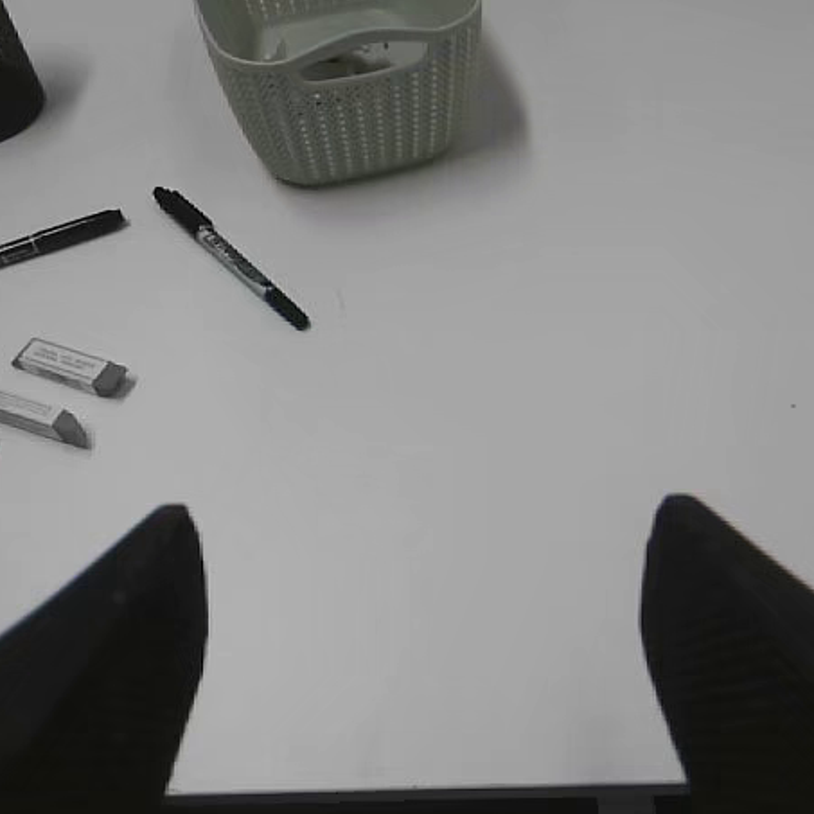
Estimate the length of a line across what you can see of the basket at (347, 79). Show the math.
Physical size ≈ 13.8 cm
Edge pixels: (221, 85), (475, 85)
Size in pixels = 475 − 221 = 254 px
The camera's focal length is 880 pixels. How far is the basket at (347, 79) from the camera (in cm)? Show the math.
Distance from the camera = focal length × physical size / size in pixels = 880 × 13.8 / 254 = 47.8 cm
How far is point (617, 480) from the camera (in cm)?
39.2
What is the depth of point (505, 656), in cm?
34.7
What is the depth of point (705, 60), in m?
0.569
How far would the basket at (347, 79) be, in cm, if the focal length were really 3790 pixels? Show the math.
Distance from the camera = focal length × physical size / size in pixels = 3790 × 13.8 / 254 = 205.9 cm
